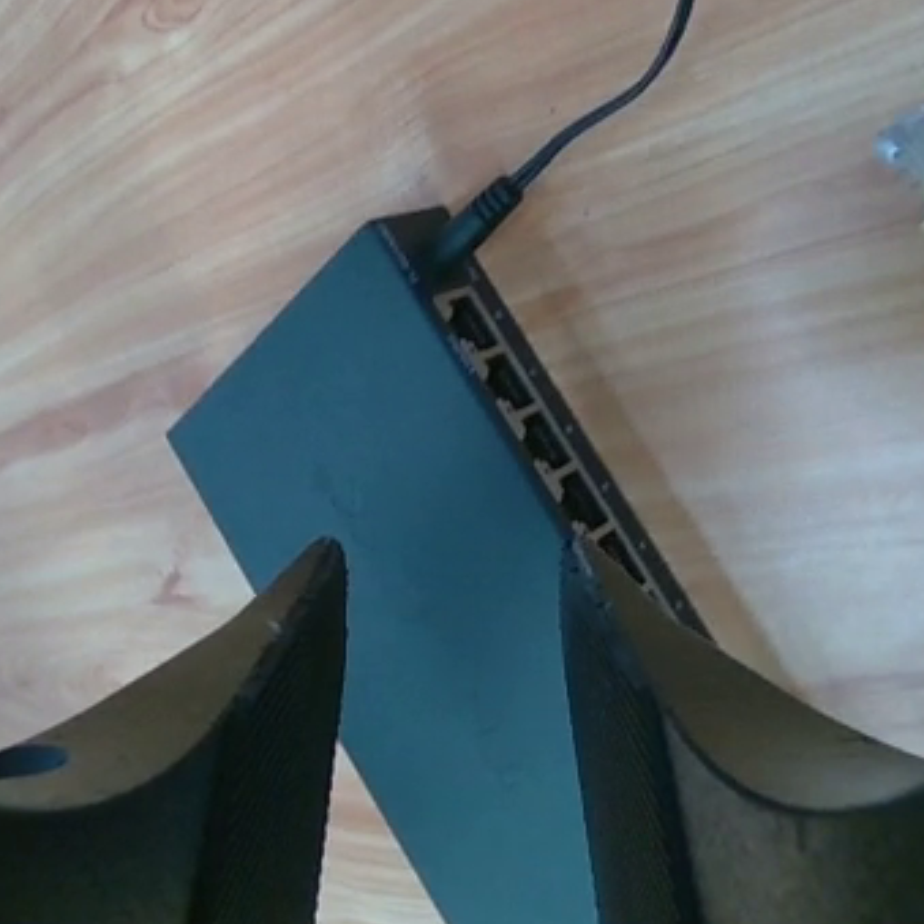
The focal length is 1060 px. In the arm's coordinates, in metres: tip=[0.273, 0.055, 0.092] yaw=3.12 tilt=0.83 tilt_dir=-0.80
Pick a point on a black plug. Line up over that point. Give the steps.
Black plug: at (481, 219)
Going straight down, the gripper lands at: (706, 419)
Offset right in the image ≈ -0.042 m
Offset up in the image ≈ 0.037 m
Image right, in the arm's axes = (cos(yaw), sin(yaw)) = (cos(3.12), sin(3.12)) = (-1.000, 0.022)
Image up, in the arm's axes = (-sin(yaw), cos(yaw)) = (-0.022, -1.000)
Move = offset right × image right + offset up × image up = -0.042 × (-1.000, 0.022) + 0.037 × (-0.022, -1.000) = (0.041, -0.038) m
New position = tip + move = (0.273, 0.055) + (0.041, -0.038) = (0.314, 0.017) m
Length of the move = √(0.041² + (-0.038)²) = 0.056 m
Lined up before the move (within 0.02 m)? 0.056 ≥ 0.02, so no
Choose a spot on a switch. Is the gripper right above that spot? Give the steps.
Switch: at (423, 587)
Going straight down, the gripper lands at: (706, 419)
Offset right in the image ≈ -0.053 m
Offset up in the image ≈ -0.043 m
Image right, in the arm's axes = (cos(yaw), sin(yaw)) = (cos(3.12), sin(3.12)) = (-1.000, 0.022)
Image up, in the arm's axes = (-sin(yaw), cos(yaw)) = (-0.022, -1.000)
Move = offset right × image right + offset up × image up = -0.053 × (-1.000, 0.022) + (-0.043) × (-0.022, -1.000) = (0.054, 0.042) m
New position = tip + move = (0.273, 0.055) + (0.054, 0.042) = (0.327, 0.097) m
Length of the move = √(0.054² + 0.042²) = 0.068 m
Lined up (within 0.02 m)? 0.068 ≥ 0.02, so no
